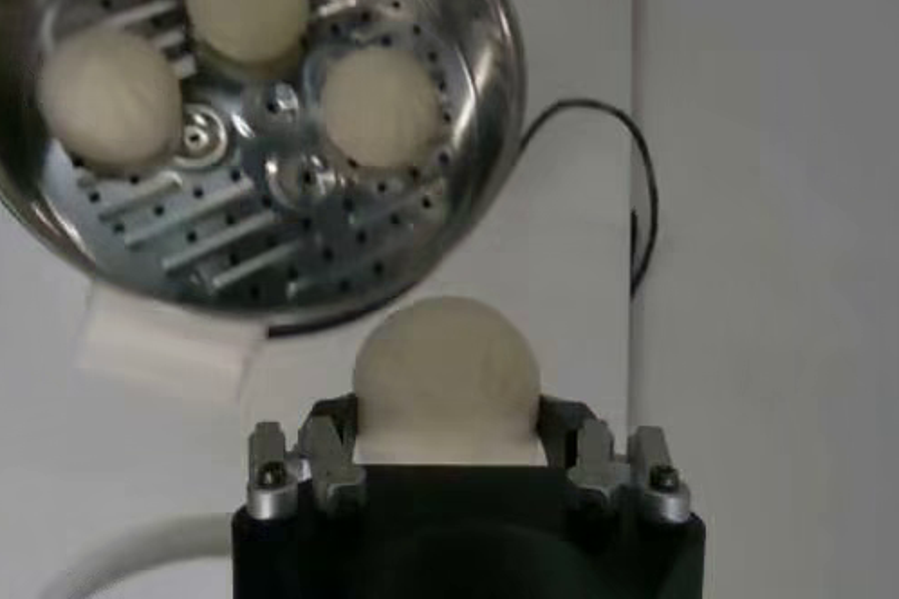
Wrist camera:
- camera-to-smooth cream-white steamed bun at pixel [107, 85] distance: 320mm
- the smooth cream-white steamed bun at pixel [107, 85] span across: 72mm
